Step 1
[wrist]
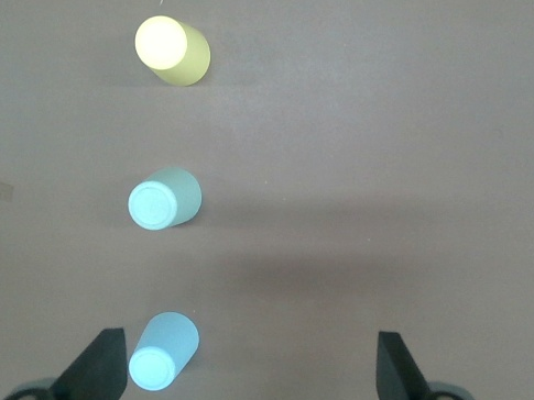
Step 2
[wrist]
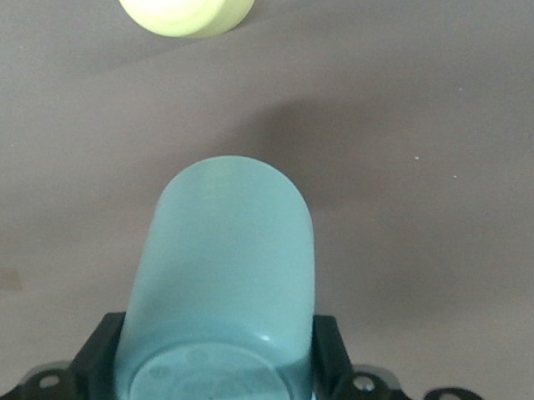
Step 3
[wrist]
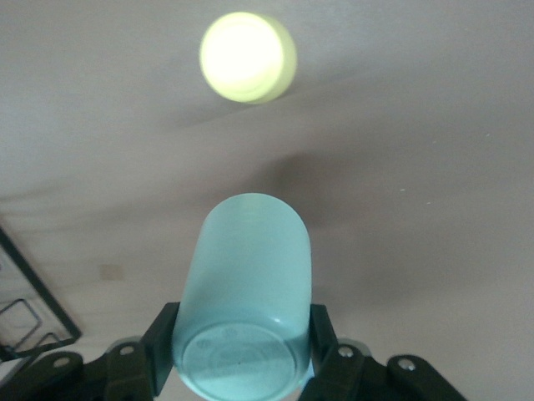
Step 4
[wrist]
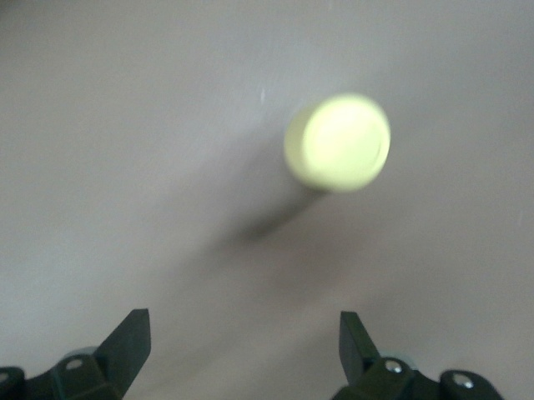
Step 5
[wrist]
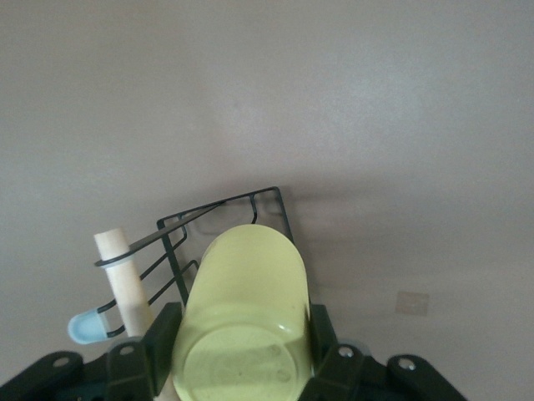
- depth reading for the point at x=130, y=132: 33.2 cm
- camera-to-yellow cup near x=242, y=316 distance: 12.6 cm
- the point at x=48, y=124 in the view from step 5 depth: 34.5 cm
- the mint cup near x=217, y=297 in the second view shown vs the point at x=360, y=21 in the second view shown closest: The mint cup near x=217, y=297 in the second view shown
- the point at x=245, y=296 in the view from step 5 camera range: 13.1 cm
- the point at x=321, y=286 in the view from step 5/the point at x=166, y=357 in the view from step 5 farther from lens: The point at x=321, y=286 in the view from step 5
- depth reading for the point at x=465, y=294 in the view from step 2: 38.6 cm
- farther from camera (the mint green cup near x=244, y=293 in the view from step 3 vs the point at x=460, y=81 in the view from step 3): The point at x=460, y=81 in the view from step 3
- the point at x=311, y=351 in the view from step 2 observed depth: 14.2 cm
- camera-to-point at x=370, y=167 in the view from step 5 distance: 30.2 cm
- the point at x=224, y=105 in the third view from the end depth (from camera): 31.3 cm
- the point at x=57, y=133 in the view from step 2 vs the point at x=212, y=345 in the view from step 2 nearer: The point at x=212, y=345 in the view from step 2
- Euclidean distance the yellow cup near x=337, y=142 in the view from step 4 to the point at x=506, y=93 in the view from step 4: 18.8 cm
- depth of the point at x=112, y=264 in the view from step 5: 15.7 cm
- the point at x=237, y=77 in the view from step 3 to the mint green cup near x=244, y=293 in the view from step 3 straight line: 15.4 cm
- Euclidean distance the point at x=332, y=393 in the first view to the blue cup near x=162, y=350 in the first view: 25.2 cm
